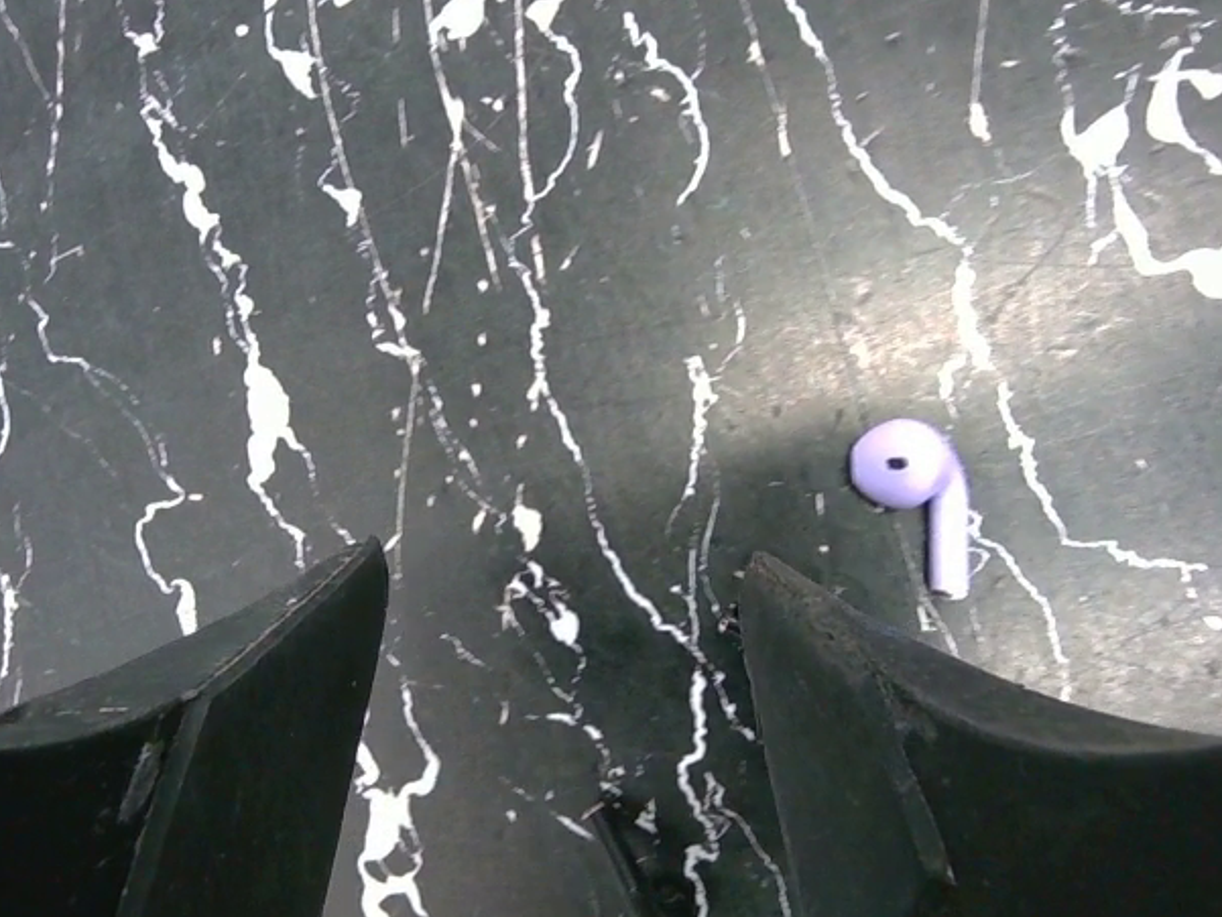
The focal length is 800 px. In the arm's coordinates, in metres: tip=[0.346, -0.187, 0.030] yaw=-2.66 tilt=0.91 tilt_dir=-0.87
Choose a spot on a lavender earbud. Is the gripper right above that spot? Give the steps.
Lavender earbud: at (905, 464)
Where the gripper would land: (579, 557)
Error right in the picture: about 0.061 m
Error up in the picture: about 0.019 m
Picture right, in the arm's axes = (cos(yaw), sin(yaw)) = (cos(-2.66), sin(-2.66)) = (-0.886, -0.463)
Picture up, in the arm's axes = (-sin(yaw), cos(yaw)) = (0.463, -0.886)
Move = error right * picture right + error up * picture up = 0.061 * (-0.886, -0.463) + 0.019 * (0.463, -0.886) = (-0.045, -0.045) m
New position = tip + move = (0.346, -0.187) + (-0.045, -0.045) = (0.301, -0.232) m
Distance to move = sqrt((-0.045)^2 + (-0.045)^2) = 0.064 m
Lined up (within 0.02 m)? 0.064 >= 0.02, so no
